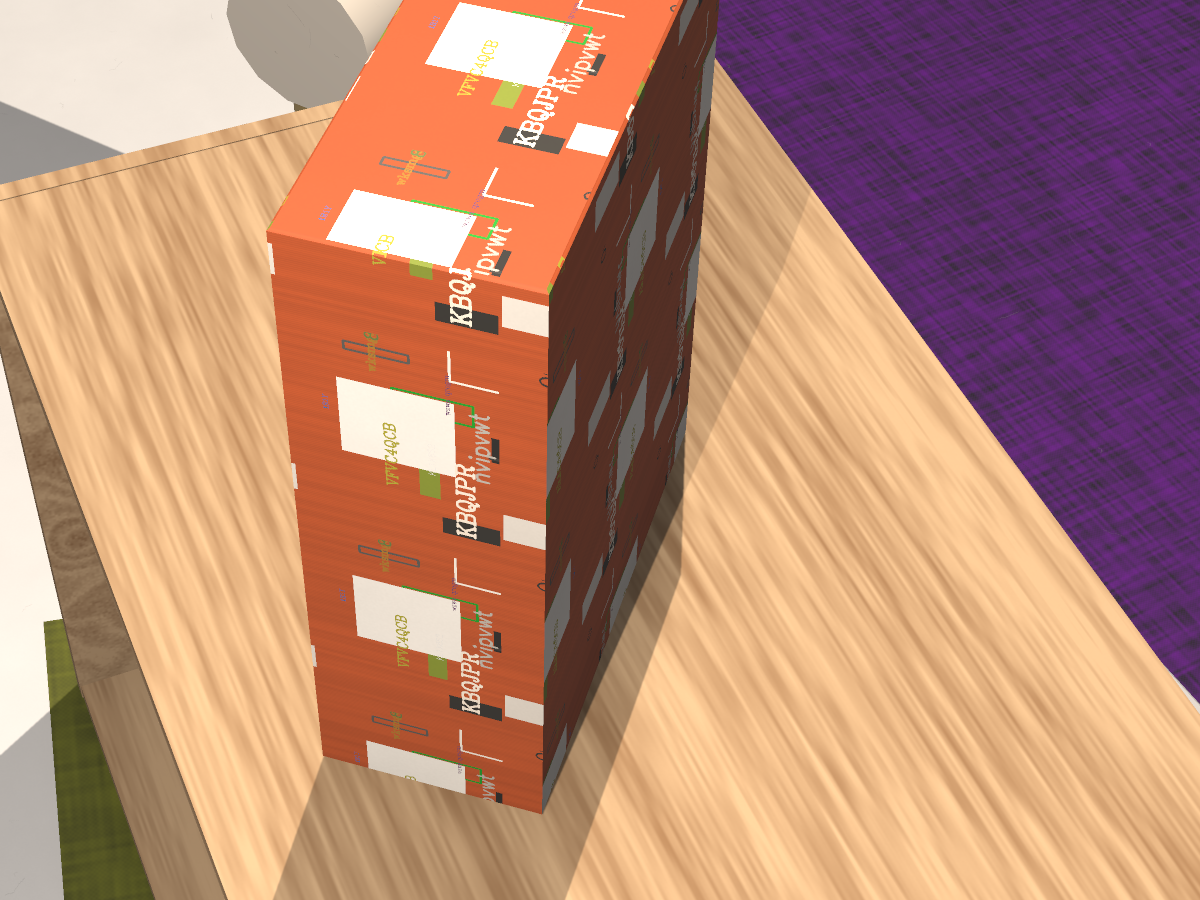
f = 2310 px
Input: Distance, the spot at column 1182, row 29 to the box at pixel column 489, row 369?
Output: roughly 2089 millimetres
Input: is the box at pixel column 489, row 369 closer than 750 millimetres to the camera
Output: yes
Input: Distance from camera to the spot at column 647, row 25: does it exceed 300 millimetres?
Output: yes
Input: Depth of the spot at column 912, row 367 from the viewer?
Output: roughly 783 millimetres
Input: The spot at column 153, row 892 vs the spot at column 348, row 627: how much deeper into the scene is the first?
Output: roughly 344 millimetres
